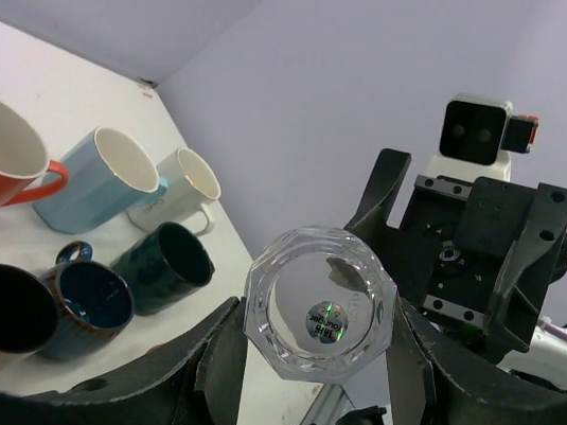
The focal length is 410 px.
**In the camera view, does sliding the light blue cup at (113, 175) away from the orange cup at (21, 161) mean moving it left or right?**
Right

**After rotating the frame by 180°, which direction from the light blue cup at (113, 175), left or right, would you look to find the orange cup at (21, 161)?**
Right

